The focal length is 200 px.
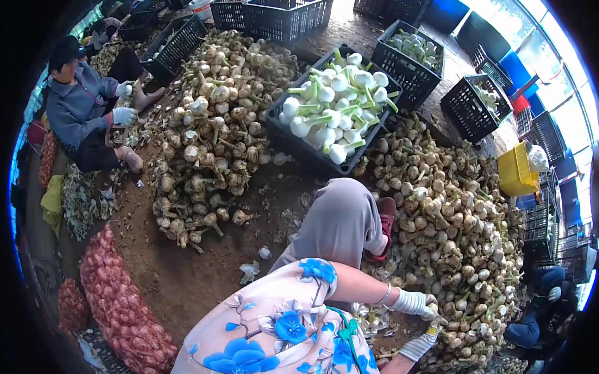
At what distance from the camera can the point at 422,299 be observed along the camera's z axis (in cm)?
31.2

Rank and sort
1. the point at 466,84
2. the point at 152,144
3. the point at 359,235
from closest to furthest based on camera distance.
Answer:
the point at 359,235 < the point at 466,84 < the point at 152,144

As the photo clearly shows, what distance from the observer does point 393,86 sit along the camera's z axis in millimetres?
596

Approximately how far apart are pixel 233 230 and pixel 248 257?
0.398ft

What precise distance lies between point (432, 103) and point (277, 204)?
94.4 cm

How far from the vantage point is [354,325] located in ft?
0.748

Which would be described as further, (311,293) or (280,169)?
(280,169)

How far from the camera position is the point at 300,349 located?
0.128 m

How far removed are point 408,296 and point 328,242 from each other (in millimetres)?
226

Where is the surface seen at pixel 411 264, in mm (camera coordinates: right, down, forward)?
(469, 331, 676)

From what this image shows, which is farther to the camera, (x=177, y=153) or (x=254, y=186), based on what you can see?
(x=254, y=186)

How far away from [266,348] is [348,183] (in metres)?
0.297

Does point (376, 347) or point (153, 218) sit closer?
point (376, 347)

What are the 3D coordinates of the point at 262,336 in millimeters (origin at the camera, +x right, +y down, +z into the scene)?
(-32, 118, 119)

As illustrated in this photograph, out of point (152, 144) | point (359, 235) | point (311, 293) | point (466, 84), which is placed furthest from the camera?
point (152, 144)

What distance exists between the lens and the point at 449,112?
77.2 cm

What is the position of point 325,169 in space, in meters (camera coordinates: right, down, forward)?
(0.103, -0.068, 0.769)

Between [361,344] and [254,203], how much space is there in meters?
0.620

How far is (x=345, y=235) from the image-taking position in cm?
33.5

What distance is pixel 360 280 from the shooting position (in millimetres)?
322

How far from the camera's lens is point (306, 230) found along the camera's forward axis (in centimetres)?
36.5

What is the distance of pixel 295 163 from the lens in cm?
77.6

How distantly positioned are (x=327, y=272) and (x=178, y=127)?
0.673 metres
